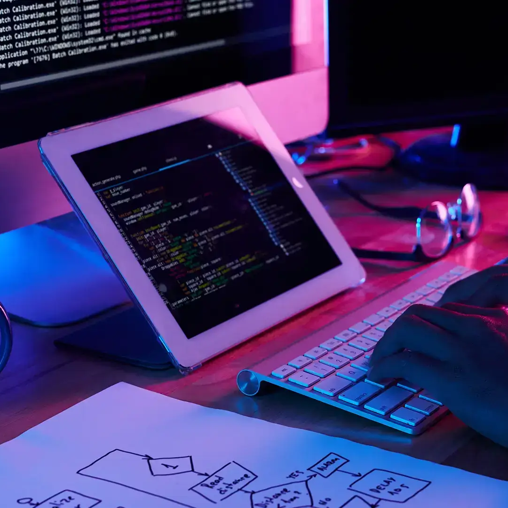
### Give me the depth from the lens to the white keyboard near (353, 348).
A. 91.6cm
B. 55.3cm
A

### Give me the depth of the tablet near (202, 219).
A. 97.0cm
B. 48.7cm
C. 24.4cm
A

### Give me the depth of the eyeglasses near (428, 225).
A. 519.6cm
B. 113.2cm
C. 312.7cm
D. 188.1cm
B

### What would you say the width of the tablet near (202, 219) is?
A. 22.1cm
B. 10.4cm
A

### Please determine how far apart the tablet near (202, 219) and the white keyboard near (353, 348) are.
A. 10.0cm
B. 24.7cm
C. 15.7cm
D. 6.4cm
C

